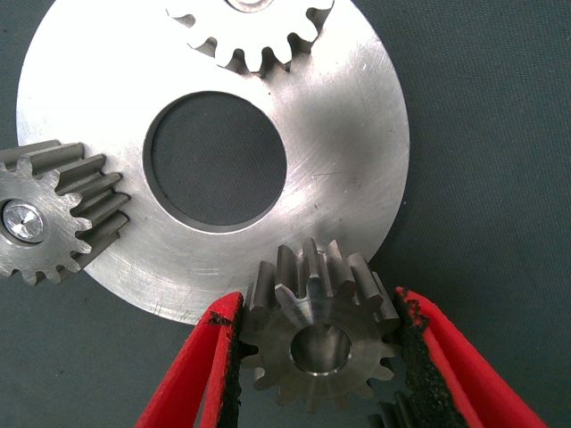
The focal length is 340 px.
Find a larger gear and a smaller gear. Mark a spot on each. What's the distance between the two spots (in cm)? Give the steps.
Larger gear: pixel (319, 311), depth ≈ 8.1 cm
Smaller gear: pixel (60, 205), depth ≈ 9.4 cm
Difference in the image plane ≈ 7.5 cm
Depth difference = 9.4 - 8.1 = 1.3 cm
Total distance = sqrt(difference in the image plane^2 + depth difference^2) = sqrt(7.5^2 + 1.3^2) = 7.6 cm
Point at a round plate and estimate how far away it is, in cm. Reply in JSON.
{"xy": [110, 62], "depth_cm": 10.9}
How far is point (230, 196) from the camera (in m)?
0.13
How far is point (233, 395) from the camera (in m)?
0.07
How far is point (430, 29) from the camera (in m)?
0.12
